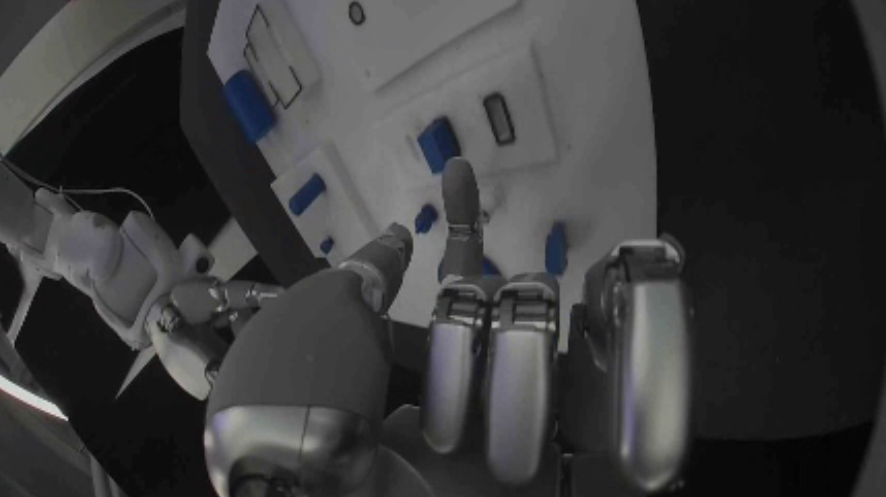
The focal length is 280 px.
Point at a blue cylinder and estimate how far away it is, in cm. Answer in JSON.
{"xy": [242, 91], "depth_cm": 22.7}
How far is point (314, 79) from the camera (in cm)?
19.1
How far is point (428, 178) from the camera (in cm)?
18.9
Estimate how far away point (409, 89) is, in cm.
16.4
